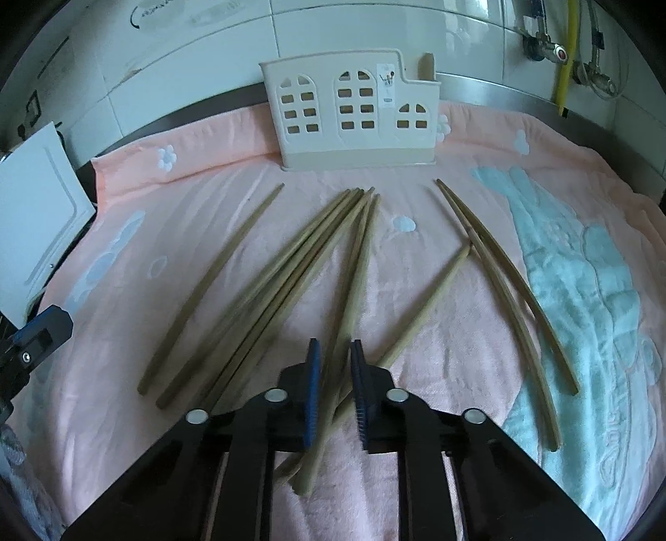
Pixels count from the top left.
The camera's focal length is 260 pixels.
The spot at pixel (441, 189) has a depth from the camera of 23 cm.
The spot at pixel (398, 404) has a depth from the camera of 7 cm.
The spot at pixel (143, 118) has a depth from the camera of 29 cm.
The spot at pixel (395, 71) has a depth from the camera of 19 cm.
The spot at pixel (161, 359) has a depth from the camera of 14 cm.
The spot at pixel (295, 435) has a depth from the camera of 6 cm.
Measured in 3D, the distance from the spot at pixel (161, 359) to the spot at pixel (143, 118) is 43 cm.
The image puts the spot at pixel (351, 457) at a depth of 10 cm.
